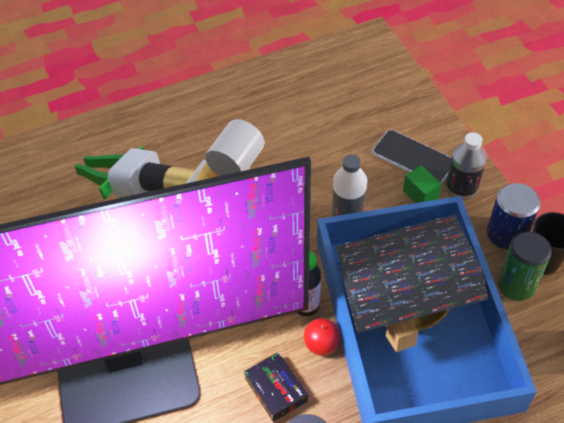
(1) How far from the camera would you say the box at <276, 386> is?
Solution: about 137 cm
(2) What's the distance from my viewpoint to the block at <402, 335>?
Solution: about 135 cm
(3) How far is the bottle at <466, 167> from me, looking through this camera?
Solution: about 154 cm
(4) Pixel <3, 158> vs the can at <523, 265>: how much deeper into the scene is the first?
Solution: about 30 cm
(5) Answer this for the image: pixel <364, 334> closer to the camera than pixel <233, 228>? Return a boolean.
Solution: false
(6) How far from the camera would you say pixel <251, 391> is?
Solution: about 140 cm
